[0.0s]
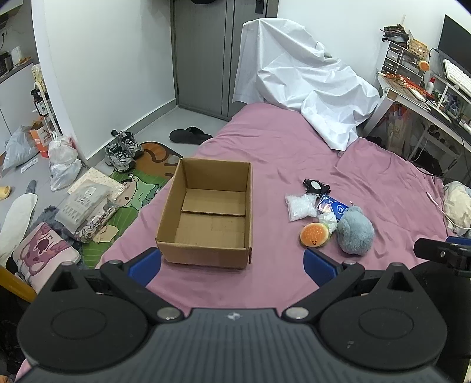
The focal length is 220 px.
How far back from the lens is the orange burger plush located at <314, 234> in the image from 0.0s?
around 409 millimeters
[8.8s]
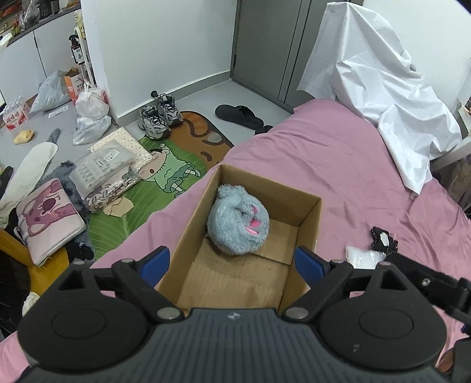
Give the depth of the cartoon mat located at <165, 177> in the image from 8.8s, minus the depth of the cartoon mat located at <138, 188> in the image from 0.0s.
-152 millimeters
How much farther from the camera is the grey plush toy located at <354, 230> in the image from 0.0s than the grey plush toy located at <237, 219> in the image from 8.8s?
81 millimeters
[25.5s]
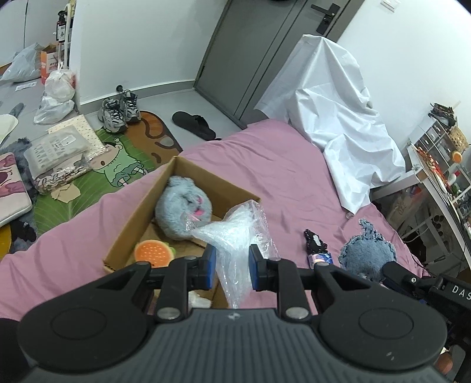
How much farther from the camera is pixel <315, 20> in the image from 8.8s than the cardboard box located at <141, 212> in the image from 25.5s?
535 millimeters
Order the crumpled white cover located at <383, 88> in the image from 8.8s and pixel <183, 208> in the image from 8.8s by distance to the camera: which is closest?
pixel <183, 208> in the image from 8.8s
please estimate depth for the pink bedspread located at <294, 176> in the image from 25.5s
around 558 millimeters
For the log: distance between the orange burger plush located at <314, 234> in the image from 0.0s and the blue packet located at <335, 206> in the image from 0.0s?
around 102 millimeters
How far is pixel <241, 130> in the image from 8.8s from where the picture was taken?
around 1157 millimeters
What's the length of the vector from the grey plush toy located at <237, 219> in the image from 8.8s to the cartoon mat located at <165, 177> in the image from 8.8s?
around 728 millimeters
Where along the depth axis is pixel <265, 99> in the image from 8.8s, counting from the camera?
around 1372 millimeters
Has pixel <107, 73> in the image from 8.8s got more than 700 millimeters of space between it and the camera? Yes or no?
yes
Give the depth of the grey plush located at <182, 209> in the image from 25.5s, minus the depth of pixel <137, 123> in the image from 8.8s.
-824 millimeters
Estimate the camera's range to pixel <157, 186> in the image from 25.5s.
around 296 millimeters
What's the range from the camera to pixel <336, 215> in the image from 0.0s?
around 448 millimeters
